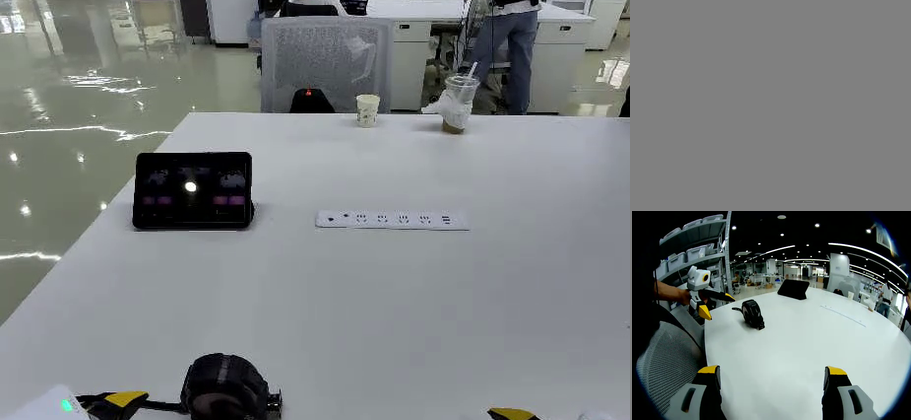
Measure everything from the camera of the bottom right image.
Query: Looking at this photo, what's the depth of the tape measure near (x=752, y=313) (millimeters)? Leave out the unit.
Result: 295
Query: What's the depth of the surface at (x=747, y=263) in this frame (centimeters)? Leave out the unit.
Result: 488.9
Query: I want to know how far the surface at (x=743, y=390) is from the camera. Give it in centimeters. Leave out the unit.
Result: 13.2
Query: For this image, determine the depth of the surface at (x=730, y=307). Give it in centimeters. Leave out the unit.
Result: 51.5
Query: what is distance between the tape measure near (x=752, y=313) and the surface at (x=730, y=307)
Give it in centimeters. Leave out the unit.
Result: 29.8
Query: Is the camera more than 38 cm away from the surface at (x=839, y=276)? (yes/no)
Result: Yes
